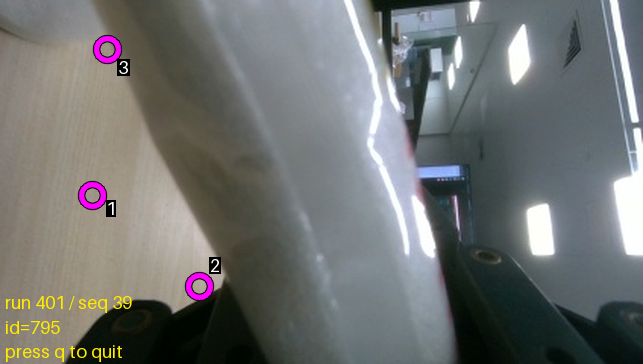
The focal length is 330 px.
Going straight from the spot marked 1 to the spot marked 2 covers 13.5 centimeters.
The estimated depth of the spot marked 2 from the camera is 28.8 centimeters.
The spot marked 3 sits 19.6 centimeters from the camera.
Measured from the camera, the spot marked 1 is 18.5 centimeters away.
